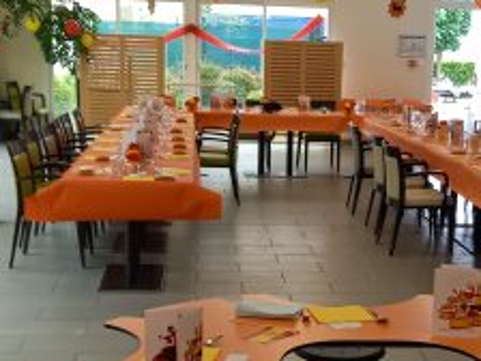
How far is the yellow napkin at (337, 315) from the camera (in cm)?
282.6
